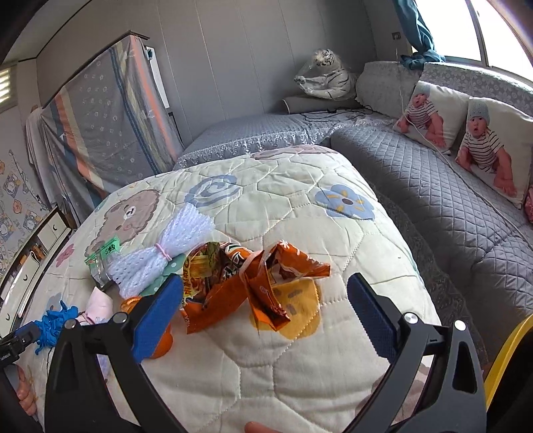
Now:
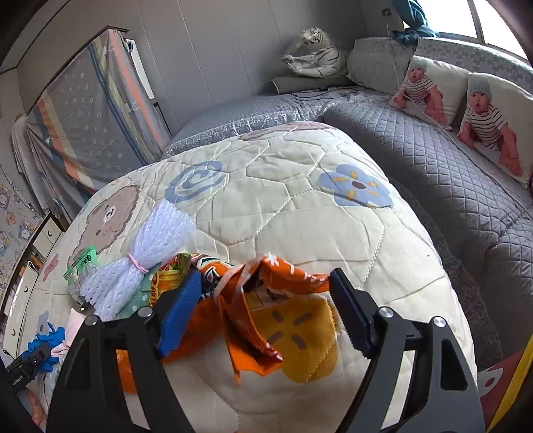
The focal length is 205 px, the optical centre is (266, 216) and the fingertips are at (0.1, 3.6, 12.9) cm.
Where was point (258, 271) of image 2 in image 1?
[275, 252]
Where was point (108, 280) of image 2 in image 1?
[136, 263]
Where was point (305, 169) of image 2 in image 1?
[305, 187]
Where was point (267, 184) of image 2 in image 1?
[274, 197]
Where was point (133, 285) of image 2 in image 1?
[159, 269]
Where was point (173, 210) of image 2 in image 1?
[196, 212]
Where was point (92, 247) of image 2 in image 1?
[116, 238]
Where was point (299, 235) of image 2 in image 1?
[296, 235]
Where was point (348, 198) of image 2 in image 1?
[337, 211]
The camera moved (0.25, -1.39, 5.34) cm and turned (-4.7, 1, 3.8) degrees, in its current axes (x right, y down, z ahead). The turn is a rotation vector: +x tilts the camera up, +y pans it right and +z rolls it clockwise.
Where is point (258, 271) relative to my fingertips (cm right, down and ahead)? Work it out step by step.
In image 1: (275, 252)
Lens distortion: small
Corrected for the turn = (275, 252) rotated by (4.7, -1, -3.8) degrees = (273, 234)
Parallax in y = 234 - 271 = -37 px
Pixels from centre = 234 - 216 = 18 px
Depth = (focal length × move down - pixels from centre × move ahead) / parallax = (205 × (-1.39) - 18 × 5.34) / (-37) = (-284.95 - 96.12) / (-37) = -381.07 / (-37) = 10.3 cm
Right of the camera = (x - centre x) × depth / focal length = (258 - 266) × 10.3 / 205 = -0.4 cm
Down from the camera = (y - centre y) × depth / focal length = (271 - 216) × 10.3 / 205 = 2.8 cm
Offset = (right, down, depth) - fingertips = (-0.4, 2.8, 10.3) - (0.1, 3.6, 12.9) = (-0.5, -0.8, -2.6) cm
Between the fingers? maybe
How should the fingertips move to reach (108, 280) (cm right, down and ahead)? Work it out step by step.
In image 1: (136, 263)
Lens distortion: too large to triangulate
Depth by eye ≈ 14.7 cm
Right of the camera ≈ -15.3 cm
Down from the camera ≈ 6.2 cm
Offset = (right, down, depth) - fingertips = (-15.3, 6.2, 14.7) - (0.1, 3.6, 12.9) = (-15.4, 2.6, 1.8) cm
Between the fingers? no
